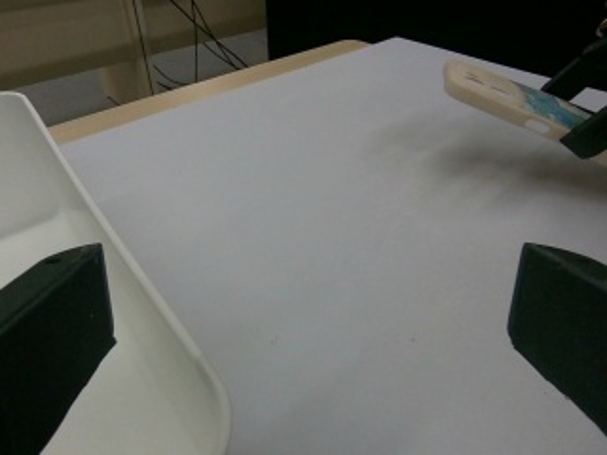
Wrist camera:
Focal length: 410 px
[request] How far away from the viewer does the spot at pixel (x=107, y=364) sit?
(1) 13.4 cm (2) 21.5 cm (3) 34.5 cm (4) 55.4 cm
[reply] 2
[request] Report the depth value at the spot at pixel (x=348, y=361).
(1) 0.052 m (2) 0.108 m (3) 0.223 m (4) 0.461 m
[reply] 3
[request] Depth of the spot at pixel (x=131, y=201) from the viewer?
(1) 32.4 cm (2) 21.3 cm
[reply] 1
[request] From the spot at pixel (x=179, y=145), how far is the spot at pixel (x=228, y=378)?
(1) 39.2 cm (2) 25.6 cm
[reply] 2
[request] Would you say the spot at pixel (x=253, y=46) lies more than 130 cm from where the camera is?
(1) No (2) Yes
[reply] 2
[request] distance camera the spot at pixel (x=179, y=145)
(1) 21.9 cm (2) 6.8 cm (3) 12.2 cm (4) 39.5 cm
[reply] 4
